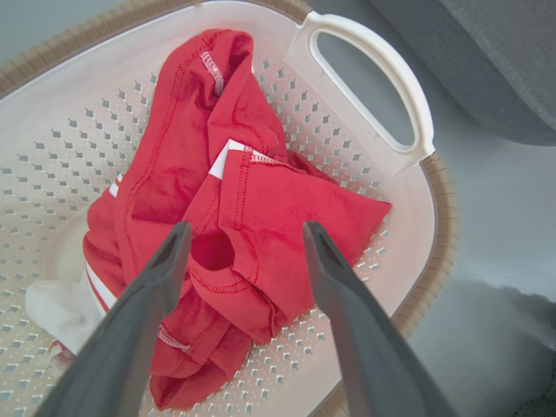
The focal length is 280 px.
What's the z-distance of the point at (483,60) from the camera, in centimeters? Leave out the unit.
28.3
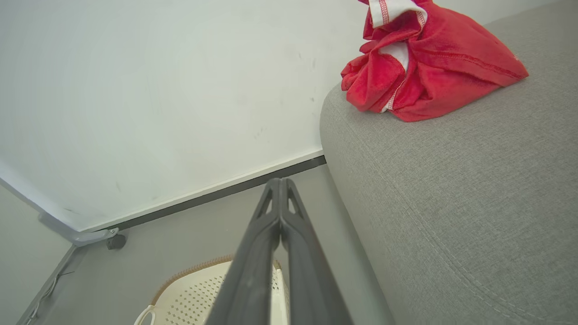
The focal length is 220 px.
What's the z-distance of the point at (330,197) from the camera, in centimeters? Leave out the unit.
68.3
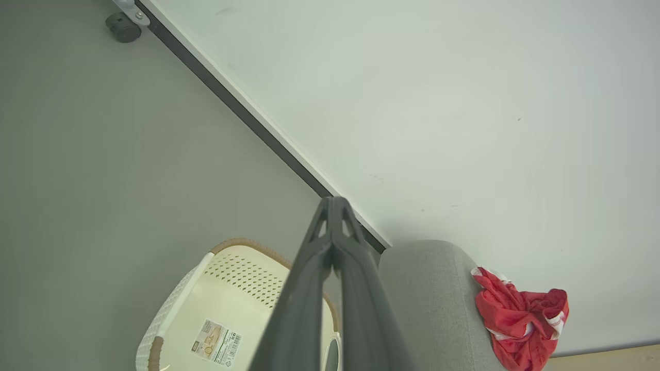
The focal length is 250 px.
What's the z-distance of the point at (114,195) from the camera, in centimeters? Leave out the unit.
40.5
